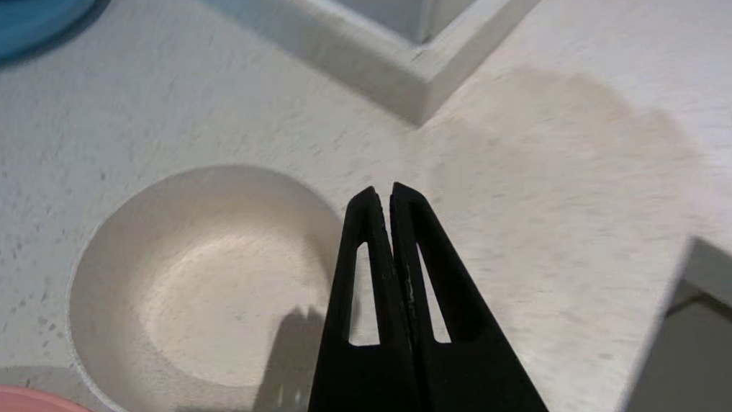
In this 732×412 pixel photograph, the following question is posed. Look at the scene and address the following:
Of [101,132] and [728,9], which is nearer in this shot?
[101,132]

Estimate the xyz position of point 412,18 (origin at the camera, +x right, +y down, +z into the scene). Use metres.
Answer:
(0.027, -0.113, 0.286)

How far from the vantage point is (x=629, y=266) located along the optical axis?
11.09 inches

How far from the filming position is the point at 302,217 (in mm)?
249

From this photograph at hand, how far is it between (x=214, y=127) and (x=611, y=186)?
0.27m

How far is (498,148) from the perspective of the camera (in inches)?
12.88

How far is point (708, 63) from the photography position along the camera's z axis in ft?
1.34

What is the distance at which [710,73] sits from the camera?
0.40 m

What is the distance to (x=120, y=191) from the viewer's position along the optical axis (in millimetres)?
275

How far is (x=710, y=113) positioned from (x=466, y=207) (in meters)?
0.23

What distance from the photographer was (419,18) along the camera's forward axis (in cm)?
28.5

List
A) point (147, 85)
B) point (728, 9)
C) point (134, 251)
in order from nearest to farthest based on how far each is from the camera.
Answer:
point (134, 251) → point (147, 85) → point (728, 9)

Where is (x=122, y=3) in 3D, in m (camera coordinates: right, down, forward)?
(-0.198, -0.164, 0.376)

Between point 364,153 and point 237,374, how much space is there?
159 millimetres

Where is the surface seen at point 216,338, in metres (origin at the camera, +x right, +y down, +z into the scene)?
(-0.077, 0.068, 0.232)

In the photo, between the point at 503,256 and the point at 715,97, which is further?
the point at 715,97

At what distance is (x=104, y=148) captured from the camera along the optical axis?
294 millimetres

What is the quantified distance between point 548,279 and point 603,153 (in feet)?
0.38

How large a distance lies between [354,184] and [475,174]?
8.1 cm

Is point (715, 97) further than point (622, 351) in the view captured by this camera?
Yes

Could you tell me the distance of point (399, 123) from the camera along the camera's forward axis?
328mm

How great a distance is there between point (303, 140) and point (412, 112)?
7.7 cm

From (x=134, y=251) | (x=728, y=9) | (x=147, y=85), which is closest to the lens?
(x=134, y=251)
